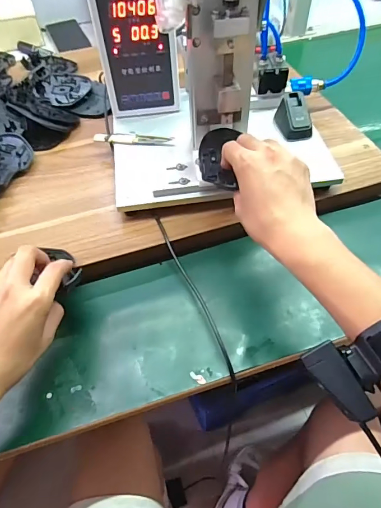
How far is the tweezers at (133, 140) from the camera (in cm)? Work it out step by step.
Edge pixels: (93, 138), (173, 140)
Actual span across the line of sight: about 12.1 cm
Span in pixels = sqrt((173 - 93)^2 + (140 - 138)^2) = 80 px
Focal length: about 370 px
Distance from the camera = focal length * actual span / span in pixels = 370 * 12.1 / 80 = 56.0 cm
